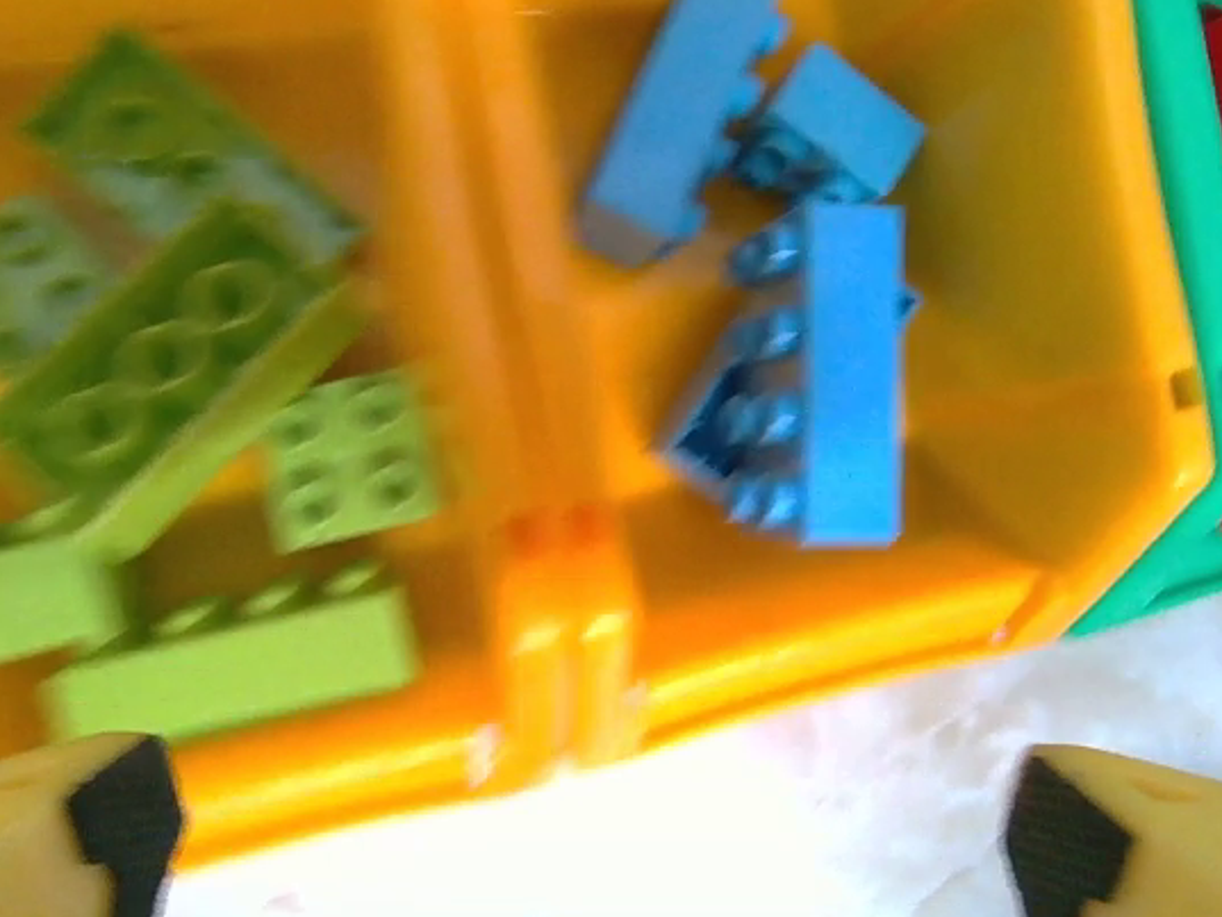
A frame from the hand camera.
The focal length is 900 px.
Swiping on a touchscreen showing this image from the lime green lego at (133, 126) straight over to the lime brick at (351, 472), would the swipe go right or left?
Right.
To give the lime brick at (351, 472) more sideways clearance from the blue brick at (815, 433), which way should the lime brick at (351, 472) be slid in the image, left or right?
Left.
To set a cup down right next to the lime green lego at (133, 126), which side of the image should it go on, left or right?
Left.
